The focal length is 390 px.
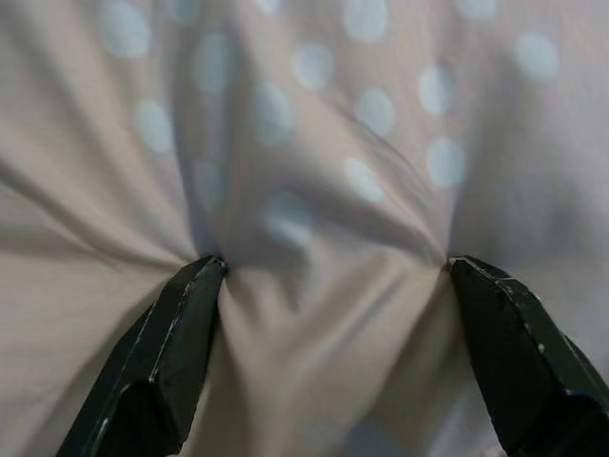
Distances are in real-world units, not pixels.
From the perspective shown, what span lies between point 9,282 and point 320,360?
8.1 centimetres

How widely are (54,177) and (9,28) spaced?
33 millimetres

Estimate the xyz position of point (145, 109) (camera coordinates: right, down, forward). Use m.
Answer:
(-0.039, -0.028, 0.090)

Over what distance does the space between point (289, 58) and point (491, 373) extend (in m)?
0.082

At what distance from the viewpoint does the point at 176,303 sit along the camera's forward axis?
7.9 cm

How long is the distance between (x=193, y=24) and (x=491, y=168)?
0.254ft

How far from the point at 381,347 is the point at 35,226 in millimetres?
91

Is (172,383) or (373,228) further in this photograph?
(373,228)

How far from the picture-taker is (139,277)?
0.100m

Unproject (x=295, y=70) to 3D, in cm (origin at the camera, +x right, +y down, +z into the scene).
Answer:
(-0.4, -3.5, 8.6)

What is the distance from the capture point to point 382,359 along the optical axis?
0.096 metres

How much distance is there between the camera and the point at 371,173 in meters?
0.089

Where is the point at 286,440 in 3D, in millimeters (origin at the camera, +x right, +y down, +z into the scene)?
(-6, 48, 89)

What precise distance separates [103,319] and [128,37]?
6.7 cm

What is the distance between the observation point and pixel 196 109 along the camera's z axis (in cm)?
8.9

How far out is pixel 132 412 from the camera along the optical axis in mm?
67

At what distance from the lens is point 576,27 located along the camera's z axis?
88mm

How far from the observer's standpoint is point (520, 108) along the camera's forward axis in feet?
0.302

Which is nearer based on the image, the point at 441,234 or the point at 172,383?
the point at 172,383

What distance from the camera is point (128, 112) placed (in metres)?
0.090
